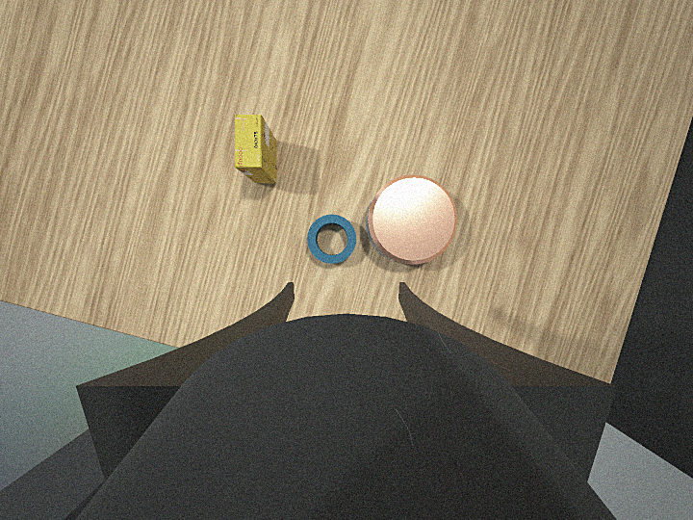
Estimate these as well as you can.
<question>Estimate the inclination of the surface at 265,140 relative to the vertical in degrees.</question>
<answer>1</answer>
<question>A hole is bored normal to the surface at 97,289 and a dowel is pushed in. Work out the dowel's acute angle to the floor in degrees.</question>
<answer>90</answer>
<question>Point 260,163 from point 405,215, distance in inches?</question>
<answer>5.4</answer>
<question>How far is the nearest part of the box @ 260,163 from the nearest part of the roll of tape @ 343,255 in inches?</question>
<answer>2.3</answer>
